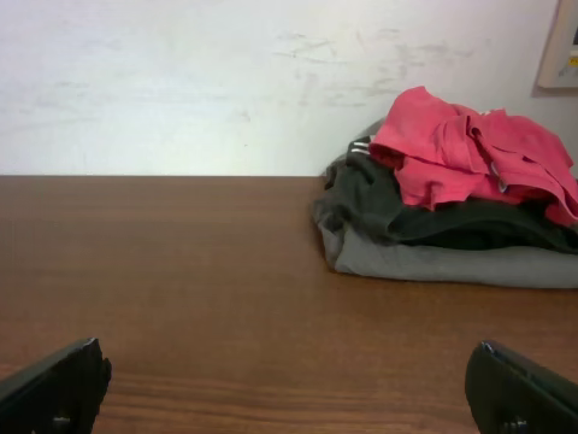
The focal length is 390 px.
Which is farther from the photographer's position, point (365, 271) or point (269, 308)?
point (365, 271)

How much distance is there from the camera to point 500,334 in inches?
13.16

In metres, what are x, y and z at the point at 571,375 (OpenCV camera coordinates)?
(0.216, 0.121, 0.298)

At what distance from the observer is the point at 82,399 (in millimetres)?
84

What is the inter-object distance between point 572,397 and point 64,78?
672mm

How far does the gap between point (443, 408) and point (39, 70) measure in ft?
2.156

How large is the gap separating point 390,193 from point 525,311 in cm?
16.4

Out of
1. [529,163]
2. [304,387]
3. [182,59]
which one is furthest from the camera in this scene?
[182,59]

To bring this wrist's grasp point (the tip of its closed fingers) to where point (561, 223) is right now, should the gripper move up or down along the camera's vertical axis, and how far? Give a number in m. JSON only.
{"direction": "up", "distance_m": 0.028}

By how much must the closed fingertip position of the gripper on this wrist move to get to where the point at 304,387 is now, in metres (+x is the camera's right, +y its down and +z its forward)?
(0.012, 0.092, 0.195)

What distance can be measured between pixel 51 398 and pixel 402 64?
57.0cm

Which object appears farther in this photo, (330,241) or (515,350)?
(330,241)

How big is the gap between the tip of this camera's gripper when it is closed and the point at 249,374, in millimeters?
224

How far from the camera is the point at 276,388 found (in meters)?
0.289

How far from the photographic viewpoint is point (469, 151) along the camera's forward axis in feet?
1.302

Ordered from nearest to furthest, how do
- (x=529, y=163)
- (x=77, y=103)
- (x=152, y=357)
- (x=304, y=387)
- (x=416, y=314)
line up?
(x=304, y=387) < (x=152, y=357) < (x=416, y=314) < (x=529, y=163) < (x=77, y=103)

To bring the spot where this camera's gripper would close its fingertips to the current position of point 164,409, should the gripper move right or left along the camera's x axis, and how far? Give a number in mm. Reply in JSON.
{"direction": "left", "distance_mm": 87}

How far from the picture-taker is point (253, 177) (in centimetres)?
63.3

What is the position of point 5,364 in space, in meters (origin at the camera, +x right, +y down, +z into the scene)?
(-0.227, 0.118, 0.308)

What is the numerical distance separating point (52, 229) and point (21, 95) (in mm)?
243

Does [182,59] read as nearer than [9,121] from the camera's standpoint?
Yes

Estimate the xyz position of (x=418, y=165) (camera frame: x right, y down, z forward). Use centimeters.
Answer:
(13.3, -5.2, 40.1)

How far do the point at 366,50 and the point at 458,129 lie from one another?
0.193 metres

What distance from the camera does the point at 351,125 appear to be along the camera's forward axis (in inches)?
23.25

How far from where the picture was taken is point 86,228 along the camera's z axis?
49.6cm

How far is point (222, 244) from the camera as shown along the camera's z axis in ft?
1.510

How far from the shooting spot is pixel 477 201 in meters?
0.388
